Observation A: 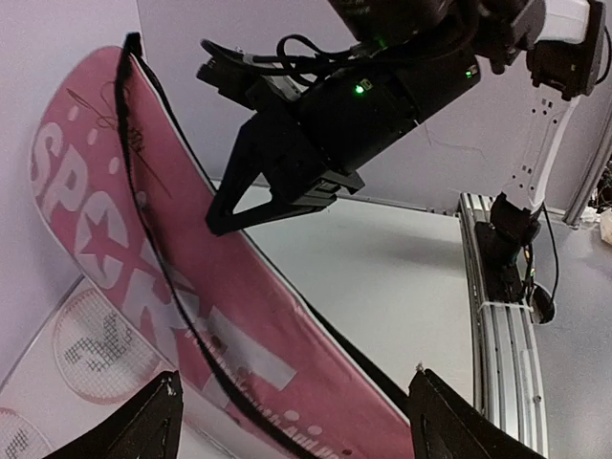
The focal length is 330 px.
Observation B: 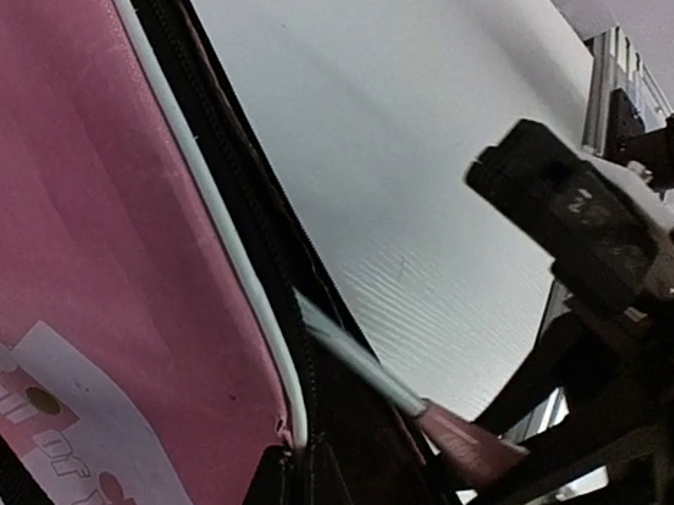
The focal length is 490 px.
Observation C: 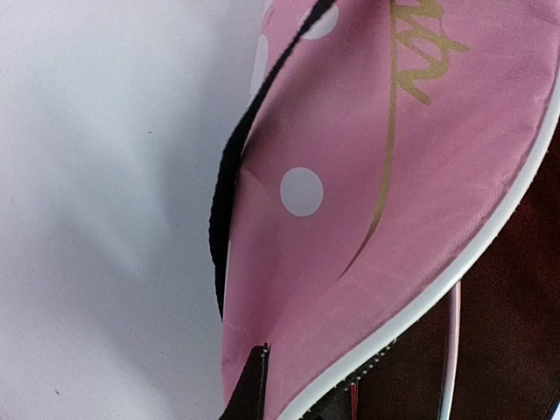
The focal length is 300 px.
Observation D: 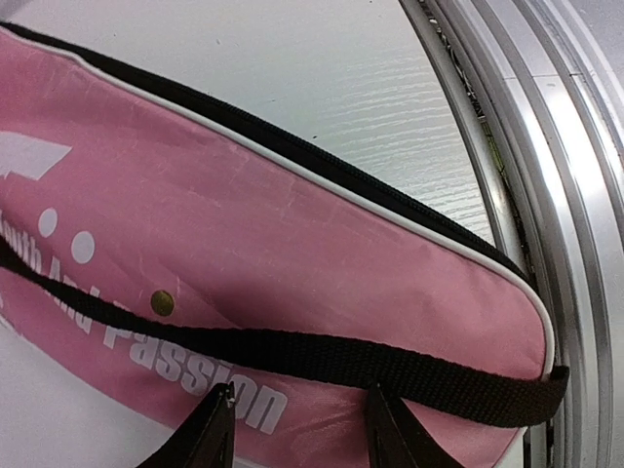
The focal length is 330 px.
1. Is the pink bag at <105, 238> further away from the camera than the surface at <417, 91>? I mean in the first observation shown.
Yes
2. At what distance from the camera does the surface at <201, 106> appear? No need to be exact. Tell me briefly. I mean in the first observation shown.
Roughly 712 mm.
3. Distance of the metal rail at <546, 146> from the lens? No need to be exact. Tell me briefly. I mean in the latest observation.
Somewhere near 120 mm.
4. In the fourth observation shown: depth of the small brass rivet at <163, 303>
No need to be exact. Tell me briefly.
About 114 mm from the camera.
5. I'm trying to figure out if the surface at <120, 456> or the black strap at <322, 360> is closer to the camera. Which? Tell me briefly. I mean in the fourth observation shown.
That would be the black strap at <322, 360>.
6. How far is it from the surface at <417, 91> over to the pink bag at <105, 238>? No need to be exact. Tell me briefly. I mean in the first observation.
Just about 270 mm.
